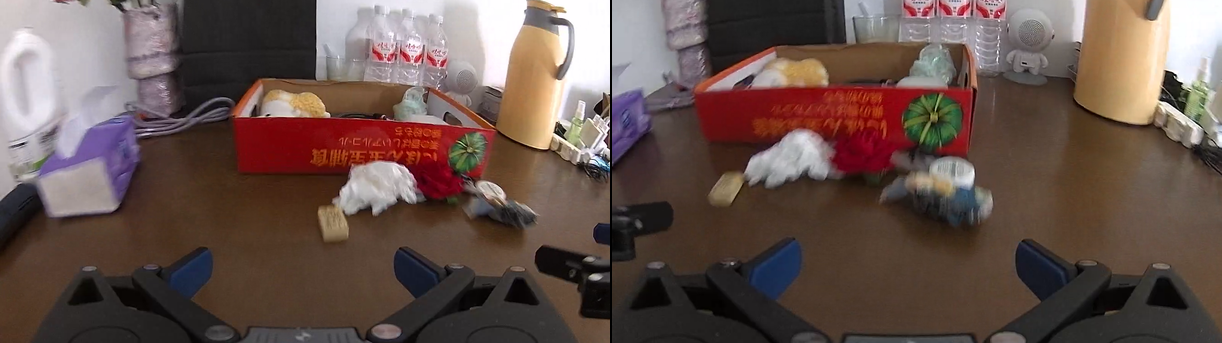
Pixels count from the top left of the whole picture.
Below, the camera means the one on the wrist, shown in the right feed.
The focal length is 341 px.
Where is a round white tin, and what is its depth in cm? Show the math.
Position in the image: (951, 171)
Endpoints: (929, 164), (975, 176)
Size in the image = sqrt((975 - 929)^2 + (176 - 164)^2) = 48 px
Actual size ≈ 4.5 cm
Distance = focal length * actual size / size in the image = 341 * 4.5 / 48 = 32.0 cm
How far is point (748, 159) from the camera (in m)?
0.345
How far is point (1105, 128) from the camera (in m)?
0.419
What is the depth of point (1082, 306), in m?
0.068
